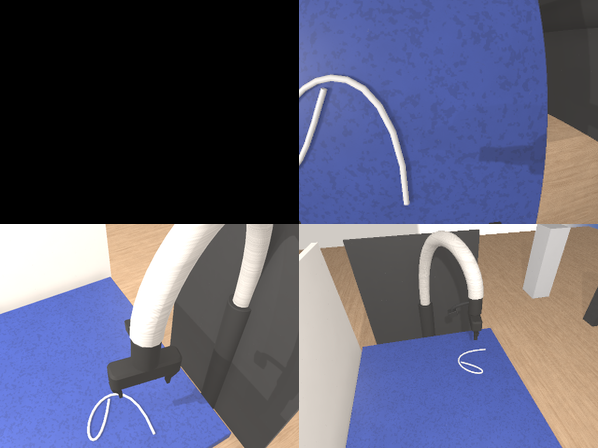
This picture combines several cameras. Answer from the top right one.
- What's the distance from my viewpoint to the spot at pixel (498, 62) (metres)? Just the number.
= 0.197
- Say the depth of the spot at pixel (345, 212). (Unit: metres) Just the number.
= 0.215
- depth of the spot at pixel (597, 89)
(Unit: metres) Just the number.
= 0.480
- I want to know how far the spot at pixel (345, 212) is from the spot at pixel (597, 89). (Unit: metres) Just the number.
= 0.584
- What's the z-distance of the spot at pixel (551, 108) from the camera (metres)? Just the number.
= 0.726
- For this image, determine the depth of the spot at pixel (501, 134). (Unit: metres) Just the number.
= 0.215
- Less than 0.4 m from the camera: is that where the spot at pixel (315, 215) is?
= Yes
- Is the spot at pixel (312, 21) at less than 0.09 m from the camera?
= No
